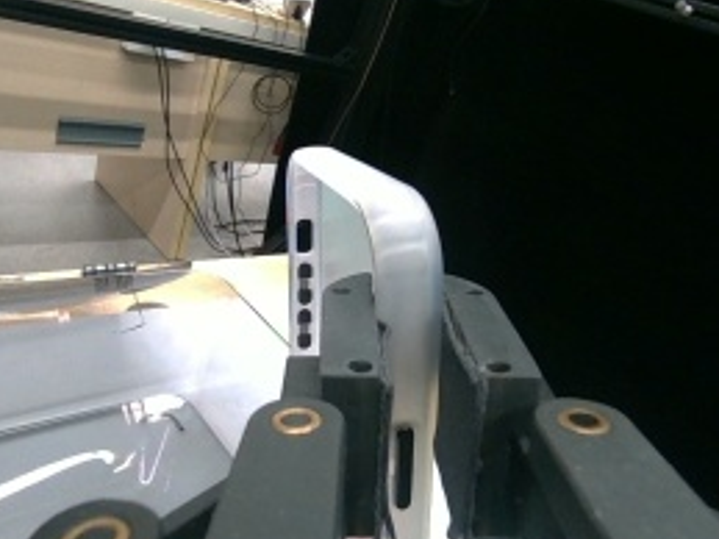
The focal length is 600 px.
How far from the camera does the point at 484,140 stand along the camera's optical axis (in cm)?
135.6

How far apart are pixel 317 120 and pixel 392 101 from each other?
186 millimetres

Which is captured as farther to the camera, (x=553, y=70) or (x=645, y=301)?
(x=553, y=70)

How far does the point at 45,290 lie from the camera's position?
31.0cm

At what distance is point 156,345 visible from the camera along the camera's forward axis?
0.442 metres

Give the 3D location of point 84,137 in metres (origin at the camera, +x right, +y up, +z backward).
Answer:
(-0.663, 0.317, -1.439)

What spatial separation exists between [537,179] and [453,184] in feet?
0.725

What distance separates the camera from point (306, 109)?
1450mm

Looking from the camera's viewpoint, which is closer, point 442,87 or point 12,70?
point 12,70

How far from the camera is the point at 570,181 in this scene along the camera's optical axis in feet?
3.965

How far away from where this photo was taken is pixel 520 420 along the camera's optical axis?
0.077 metres

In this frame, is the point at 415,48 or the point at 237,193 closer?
the point at 415,48

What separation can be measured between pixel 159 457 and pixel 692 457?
1.043m

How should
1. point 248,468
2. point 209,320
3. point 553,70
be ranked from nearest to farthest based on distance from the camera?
point 248,468
point 209,320
point 553,70

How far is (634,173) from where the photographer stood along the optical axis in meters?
1.114

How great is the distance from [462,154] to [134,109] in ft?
2.624

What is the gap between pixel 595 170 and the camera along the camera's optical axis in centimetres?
116.8

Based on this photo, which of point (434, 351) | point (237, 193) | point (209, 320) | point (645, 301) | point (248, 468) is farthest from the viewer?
point (237, 193)

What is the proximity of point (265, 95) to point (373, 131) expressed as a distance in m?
0.393

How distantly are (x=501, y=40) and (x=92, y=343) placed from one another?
114.7 cm

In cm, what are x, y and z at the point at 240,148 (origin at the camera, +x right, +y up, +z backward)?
(-34.5, 34.7, -173.9)

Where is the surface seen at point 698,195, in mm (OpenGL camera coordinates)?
(570, 123, -1035)

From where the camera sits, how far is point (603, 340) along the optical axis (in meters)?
1.181
